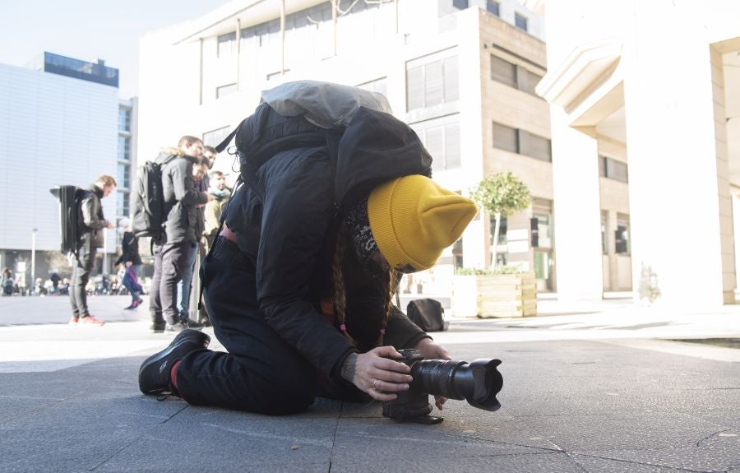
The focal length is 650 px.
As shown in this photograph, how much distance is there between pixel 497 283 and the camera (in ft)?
34.5

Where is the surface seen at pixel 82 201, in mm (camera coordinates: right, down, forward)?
(-3439, -423, 7773)

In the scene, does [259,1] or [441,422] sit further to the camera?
[259,1]

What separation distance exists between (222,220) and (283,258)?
2.27 ft

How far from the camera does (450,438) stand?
191 cm

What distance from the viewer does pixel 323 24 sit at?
37906mm

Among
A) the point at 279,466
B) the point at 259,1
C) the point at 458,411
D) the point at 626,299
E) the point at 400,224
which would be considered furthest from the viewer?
the point at 259,1

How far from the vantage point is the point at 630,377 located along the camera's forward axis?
341cm

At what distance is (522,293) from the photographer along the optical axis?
10.6 m

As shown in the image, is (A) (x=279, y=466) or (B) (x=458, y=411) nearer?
(A) (x=279, y=466)

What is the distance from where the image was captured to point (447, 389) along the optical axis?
189 cm

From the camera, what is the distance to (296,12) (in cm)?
3944

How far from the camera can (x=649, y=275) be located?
11.8 m

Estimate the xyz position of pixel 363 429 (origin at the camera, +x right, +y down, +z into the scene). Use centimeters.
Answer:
(-2, 61, 204)

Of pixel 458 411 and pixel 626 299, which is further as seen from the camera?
pixel 626 299

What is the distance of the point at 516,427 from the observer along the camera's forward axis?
6.86ft

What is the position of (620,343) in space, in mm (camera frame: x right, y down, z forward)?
(2200, 939, 5707)

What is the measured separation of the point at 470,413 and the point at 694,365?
2.23 metres

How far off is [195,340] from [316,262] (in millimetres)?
813

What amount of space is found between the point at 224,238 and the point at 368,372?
93 centimetres

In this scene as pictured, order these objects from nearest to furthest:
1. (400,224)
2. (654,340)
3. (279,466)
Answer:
(279,466), (400,224), (654,340)

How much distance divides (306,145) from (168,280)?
445 centimetres

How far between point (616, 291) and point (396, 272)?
3300 centimetres
